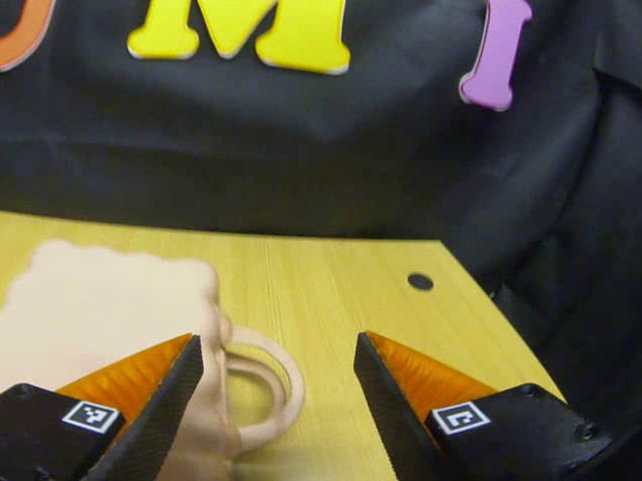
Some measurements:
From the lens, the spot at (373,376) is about 0.118 m away.
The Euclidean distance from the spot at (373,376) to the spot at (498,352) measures 0.454 m.
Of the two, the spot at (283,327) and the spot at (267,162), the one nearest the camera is the spot at (283,327).
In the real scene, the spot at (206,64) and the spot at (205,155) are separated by 0.161 m, point to point.
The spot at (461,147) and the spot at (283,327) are 0.485 m apart.
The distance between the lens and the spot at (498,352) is 0.443 m.
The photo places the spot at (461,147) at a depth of 0.553 m.
